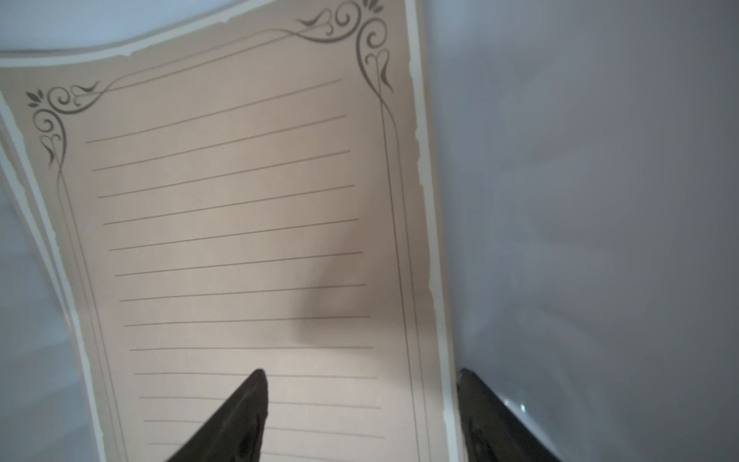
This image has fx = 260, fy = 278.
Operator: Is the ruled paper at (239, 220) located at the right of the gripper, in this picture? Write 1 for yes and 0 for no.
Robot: 0
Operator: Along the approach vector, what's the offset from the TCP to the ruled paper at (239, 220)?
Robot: Estimated 0.036 meters.
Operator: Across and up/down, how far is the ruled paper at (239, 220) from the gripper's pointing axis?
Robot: Move 0.052 meters left and 0.044 meters up.
